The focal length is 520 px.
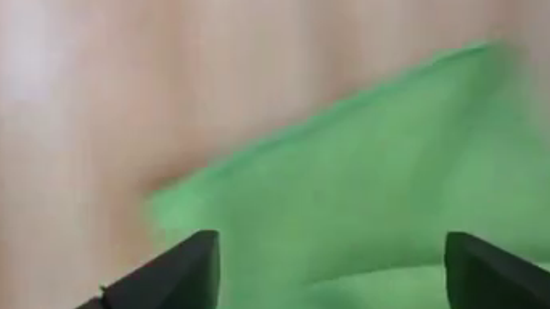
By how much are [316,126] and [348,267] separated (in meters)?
0.052

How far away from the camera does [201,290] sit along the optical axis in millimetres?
91

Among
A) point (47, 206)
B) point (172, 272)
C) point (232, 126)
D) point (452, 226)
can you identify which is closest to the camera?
point (172, 272)

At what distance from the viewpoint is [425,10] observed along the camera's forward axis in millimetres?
209

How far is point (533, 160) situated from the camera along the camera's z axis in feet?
0.734

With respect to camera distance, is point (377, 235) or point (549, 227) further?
point (549, 227)

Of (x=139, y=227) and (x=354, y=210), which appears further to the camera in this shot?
(x=354, y=210)

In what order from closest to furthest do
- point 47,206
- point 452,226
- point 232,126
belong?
point 47,206, point 232,126, point 452,226

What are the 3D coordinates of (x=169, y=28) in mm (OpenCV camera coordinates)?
(-33, -39, 163)

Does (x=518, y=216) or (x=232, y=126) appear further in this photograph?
(x=518, y=216)

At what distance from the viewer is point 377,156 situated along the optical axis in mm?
196

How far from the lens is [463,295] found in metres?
0.094

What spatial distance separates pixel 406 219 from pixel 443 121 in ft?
0.142

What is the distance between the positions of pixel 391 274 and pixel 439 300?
20 mm

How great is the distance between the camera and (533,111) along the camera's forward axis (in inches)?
9.37

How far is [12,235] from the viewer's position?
0.144m

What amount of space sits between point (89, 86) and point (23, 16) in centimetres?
2.5

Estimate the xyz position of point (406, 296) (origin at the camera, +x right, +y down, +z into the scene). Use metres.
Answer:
(0.048, 0.052, 0.187)

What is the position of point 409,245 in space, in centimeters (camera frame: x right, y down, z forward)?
(5.2, 3.5, 19.8)

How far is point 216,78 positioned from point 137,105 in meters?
0.027

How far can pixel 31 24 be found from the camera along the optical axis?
0.145m

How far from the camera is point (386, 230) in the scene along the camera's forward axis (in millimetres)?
195

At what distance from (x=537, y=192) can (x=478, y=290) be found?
159mm
